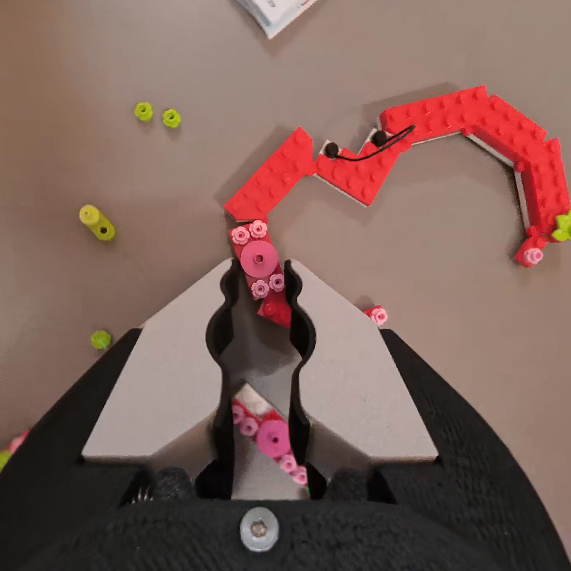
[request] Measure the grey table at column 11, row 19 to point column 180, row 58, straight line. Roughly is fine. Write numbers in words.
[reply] Seven centimetres.
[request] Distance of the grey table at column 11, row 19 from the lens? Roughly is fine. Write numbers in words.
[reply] Fourteen centimetres.
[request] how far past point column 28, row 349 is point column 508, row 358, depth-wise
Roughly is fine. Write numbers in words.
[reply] Four centimetres.
